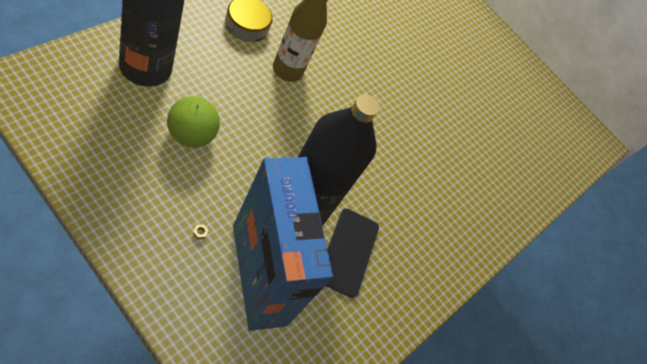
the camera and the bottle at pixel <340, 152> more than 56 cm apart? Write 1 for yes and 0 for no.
1
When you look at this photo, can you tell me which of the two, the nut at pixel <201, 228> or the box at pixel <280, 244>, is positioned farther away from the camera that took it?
the nut
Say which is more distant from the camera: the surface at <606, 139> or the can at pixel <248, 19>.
the surface at <606, 139>
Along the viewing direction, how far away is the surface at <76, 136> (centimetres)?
93.4 cm
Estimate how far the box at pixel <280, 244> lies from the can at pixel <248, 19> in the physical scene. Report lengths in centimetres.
54.5 cm
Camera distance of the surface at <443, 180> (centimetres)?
112.2 cm
